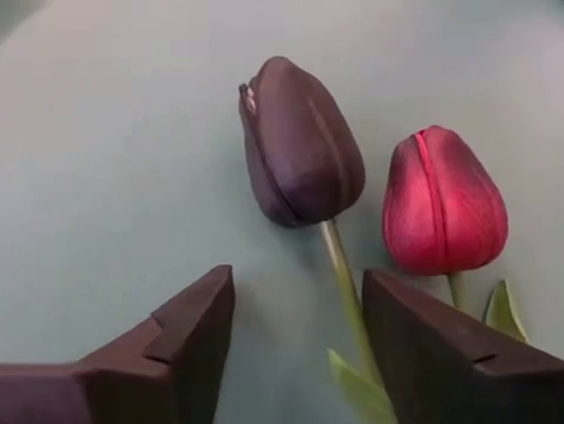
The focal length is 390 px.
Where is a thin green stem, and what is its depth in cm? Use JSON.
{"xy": [351, 302], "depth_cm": 10.4}
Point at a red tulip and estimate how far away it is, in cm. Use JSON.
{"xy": [447, 227], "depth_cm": 9.8}
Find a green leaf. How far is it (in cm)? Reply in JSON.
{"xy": [366, 396], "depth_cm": 9.9}
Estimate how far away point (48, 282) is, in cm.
9.1
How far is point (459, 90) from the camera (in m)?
0.152
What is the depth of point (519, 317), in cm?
12.3
